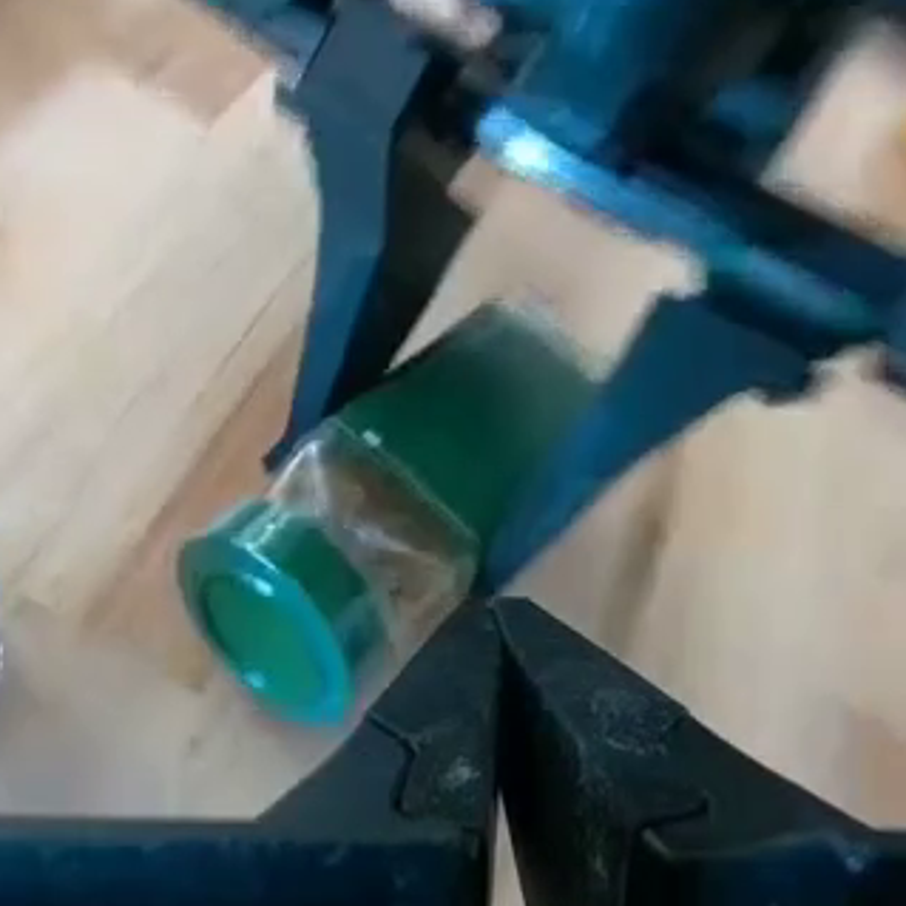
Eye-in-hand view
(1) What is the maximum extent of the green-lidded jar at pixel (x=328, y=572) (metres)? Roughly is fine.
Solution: 0.10 m
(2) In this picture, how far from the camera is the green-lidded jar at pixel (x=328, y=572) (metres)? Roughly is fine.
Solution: 0.16 m
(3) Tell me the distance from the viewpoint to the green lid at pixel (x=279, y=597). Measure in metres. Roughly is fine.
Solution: 0.16 m
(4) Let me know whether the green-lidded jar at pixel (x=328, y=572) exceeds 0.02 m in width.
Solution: yes
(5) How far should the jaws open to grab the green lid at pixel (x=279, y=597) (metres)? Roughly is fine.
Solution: 0.04 m
